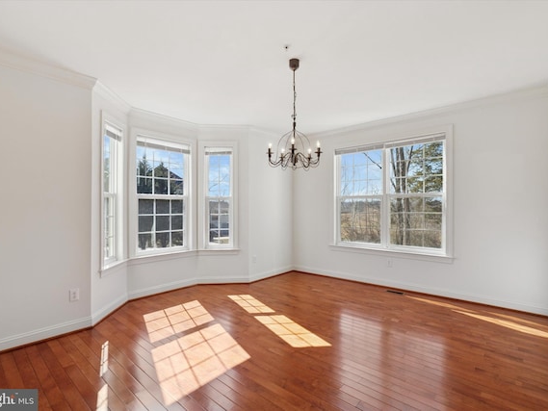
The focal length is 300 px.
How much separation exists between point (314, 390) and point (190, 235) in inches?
131

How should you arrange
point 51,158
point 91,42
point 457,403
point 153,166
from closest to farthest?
1. point 457,403
2. point 91,42
3. point 51,158
4. point 153,166

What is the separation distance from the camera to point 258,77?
3156mm

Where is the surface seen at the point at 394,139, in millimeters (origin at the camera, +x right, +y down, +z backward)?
(1897, -1045, -4618)

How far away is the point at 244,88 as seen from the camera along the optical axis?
3.44 metres

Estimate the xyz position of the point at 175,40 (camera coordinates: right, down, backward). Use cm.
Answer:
(-81, -136, -246)

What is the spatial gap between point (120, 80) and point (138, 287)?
2.73 m

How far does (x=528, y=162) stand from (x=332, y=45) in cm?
285

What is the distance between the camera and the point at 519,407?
189 centimetres

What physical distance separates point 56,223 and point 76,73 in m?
1.53

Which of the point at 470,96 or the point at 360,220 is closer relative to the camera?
the point at 470,96

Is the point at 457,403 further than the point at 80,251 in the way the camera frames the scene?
No

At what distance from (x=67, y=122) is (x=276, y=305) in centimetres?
317

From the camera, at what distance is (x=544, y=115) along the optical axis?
339 centimetres

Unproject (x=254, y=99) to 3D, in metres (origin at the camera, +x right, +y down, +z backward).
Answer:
(-0.25, -1.37, -3.82)

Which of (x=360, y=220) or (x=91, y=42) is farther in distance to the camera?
(x=360, y=220)

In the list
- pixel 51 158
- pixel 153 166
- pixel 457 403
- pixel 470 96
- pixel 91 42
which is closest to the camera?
pixel 457 403

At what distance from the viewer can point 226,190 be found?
507 cm

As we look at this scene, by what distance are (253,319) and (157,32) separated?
2.98m

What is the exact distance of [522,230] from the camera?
353 centimetres

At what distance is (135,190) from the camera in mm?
4185

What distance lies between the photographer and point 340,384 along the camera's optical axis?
7.09 ft

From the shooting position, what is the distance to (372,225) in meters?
5.00
